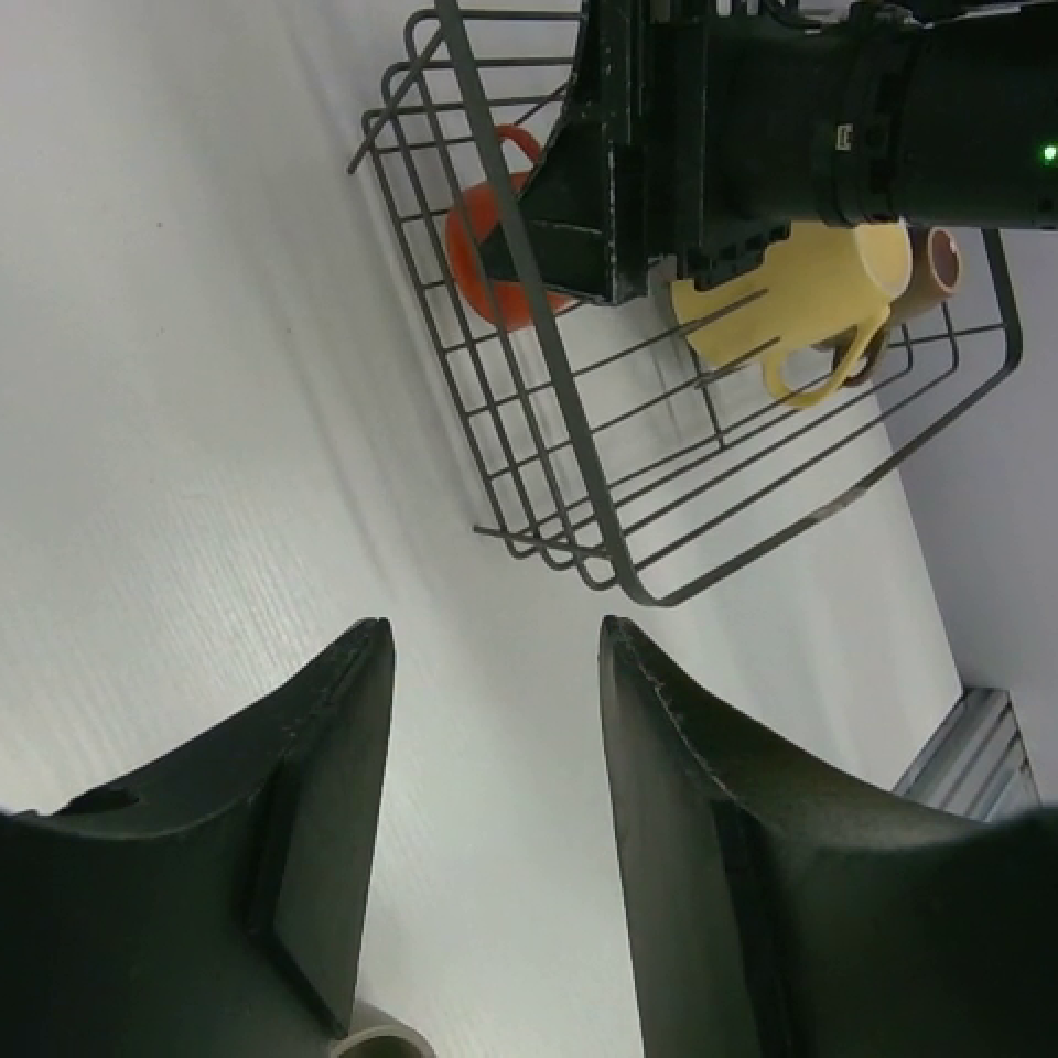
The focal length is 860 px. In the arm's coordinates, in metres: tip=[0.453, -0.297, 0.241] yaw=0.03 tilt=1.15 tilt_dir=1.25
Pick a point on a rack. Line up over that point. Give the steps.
Rack: pixel (640, 468)
Going straight down, the gripper lands at: (146, 658)
Offset right in the picture ≈ 0.263 m
Offset up in the picture ≈ 0.109 m
Picture right, in the arm's axes = (cos(yaw), sin(yaw)) = (cos(0.03), sin(0.03)) = (1.000, 0.030)
Picture up, in the arm's axes = (-sin(yaw), cos(yaw)) = (-0.030, 1.000)
Move = offset right · picture right + offset up · picture up = 0.263 · (1.000, 0.030) + 0.109 · (-0.030, 1.000) = (0.260, 0.117) m
Target = tip + move = (0.453, -0.297) + (0.260, 0.117) = (0.713, -0.180) m
Distance to move = √(0.260² + 0.117²) = 0.285 m
Lined up to begin with (within 0.02 m)? 0.285 ≥ 0.02, so no
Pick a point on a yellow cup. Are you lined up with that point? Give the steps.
Yellow cup: pixel (832, 281)
Going straight down, the gripper lands at: (146, 658)
Offset right in the picture ≈ 0.284 m
Offset up in the picture ≈ 0.185 m
Picture right, in the arm's axes = (cos(yaw), sin(yaw)) = (cos(0.03), sin(0.03)) = (1.000, 0.030)
Picture up, in the arm's axes = (-sin(yaw), cos(yaw)) = (-0.030, 1.000)
Move = offset right · picture right + offset up · picture up = 0.284 · (1.000, 0.030) + 0.185 · (-0.030, 1.000) = (0.278, 0.194) m
Target = tip + move = (0.453, -0.297) + (0.278, 0.194) = (0.731, -0.103) m
Distance to move = √(0.278² + 0.194²) = 0.339 m
Lined up (within 0.02 m)? 0.339 ≥ 0.02, so no
